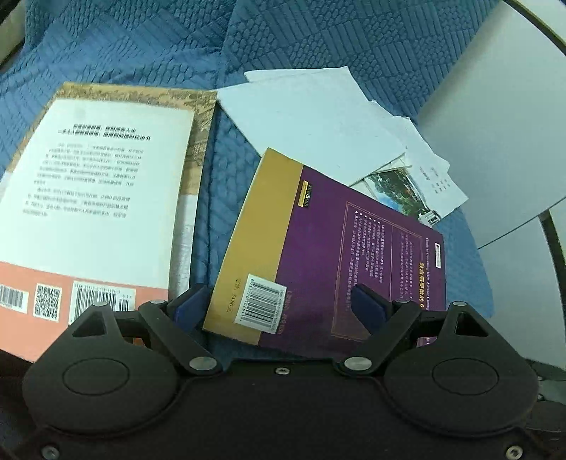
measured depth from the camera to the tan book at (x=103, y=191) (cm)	15.4
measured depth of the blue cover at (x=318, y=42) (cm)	30.4
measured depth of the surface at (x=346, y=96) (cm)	33.4
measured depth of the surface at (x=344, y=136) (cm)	29.8
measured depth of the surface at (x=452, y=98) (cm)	40.4
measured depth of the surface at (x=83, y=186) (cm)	14.9
